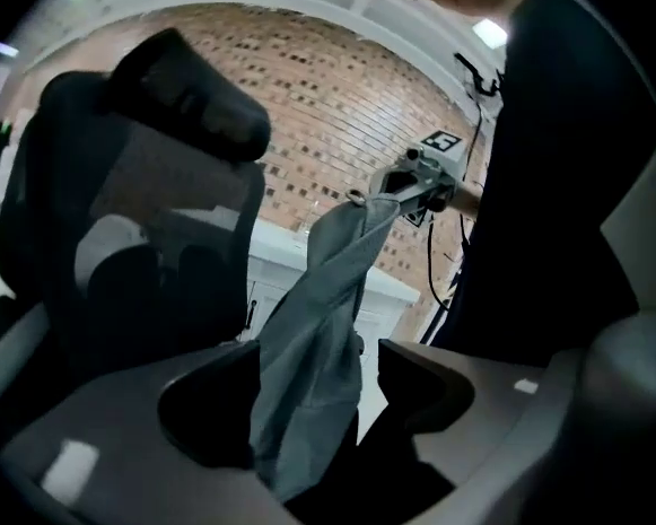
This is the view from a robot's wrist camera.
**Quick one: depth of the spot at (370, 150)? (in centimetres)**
96.0

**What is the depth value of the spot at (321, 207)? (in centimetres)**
98.9

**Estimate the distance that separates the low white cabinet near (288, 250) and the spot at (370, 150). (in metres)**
0.888

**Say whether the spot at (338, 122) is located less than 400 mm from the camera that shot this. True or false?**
false

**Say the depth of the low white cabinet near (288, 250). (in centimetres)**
54.9

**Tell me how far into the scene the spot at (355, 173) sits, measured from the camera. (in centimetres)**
98.0

